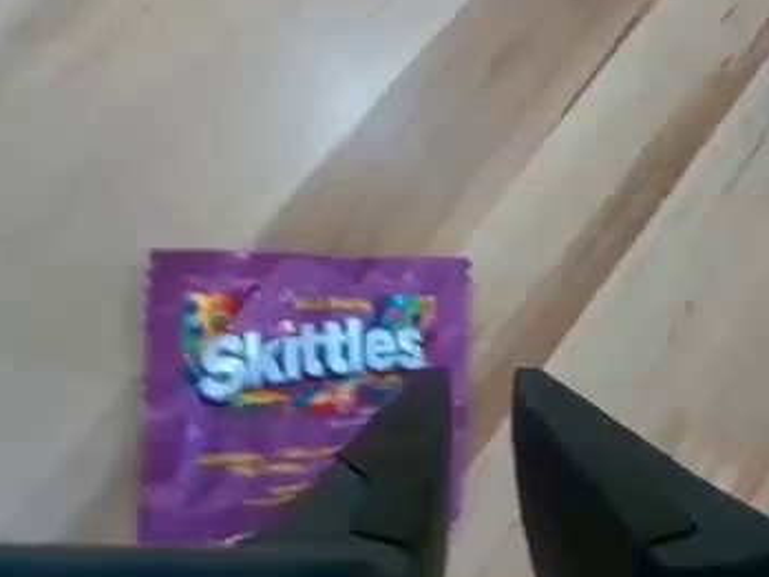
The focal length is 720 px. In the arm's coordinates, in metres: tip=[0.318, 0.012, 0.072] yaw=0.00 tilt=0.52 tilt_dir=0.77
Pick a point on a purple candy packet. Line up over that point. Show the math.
Purple candy packet: at (292, 385)
Going straight down, the gripper lands at: (345, 356)
Offset right in the picture ≈ -0.014 m
Offset up in the picture ≈ -0.006 m
Picture right, in the arm's axes = (cos(yaw), sin(yaw)) = (cos(0.00), sin(0.00)) = (1.000, 0.000)
Picture up, in the arm's axes = (-sin(yaw), cos(yaw)) = (0.000, 1.000)
Move = offset right × picture right + offset up × picture up = -0.014 × (1.000, 0.000) + (-0.006) × (0.000, 1.000) = (-0.014, -0.006) m
New position = tip + move = (0.318, 0.012) + (-0.014, -0.006) = (0.304, 0.006) m
Length of the move = √((-0.014)² + (-0.006)²) = 0.015 m
Lined up before the move (within 0.02 m)? 0.015 < 0.02, so yes
